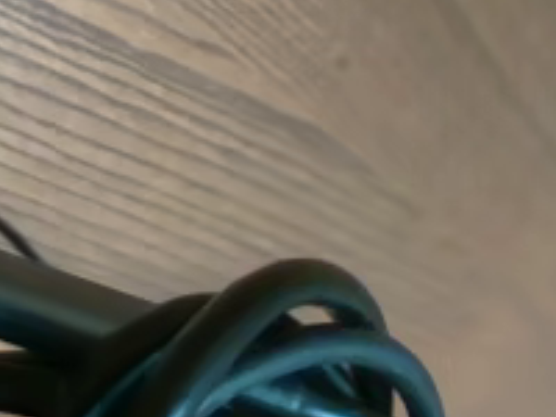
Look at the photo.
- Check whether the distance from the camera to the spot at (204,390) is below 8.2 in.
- Yes
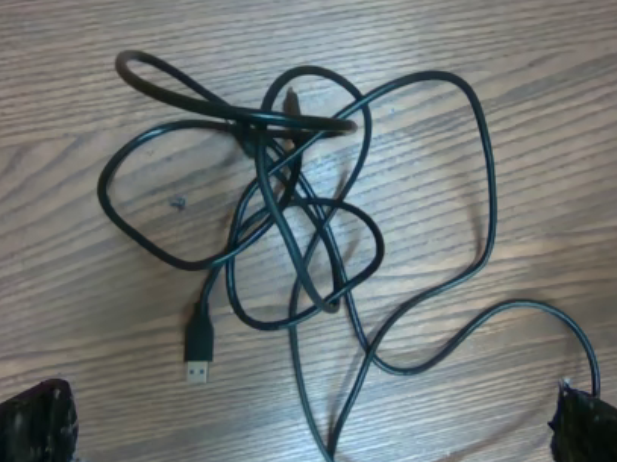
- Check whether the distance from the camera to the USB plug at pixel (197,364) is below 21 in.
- Yes
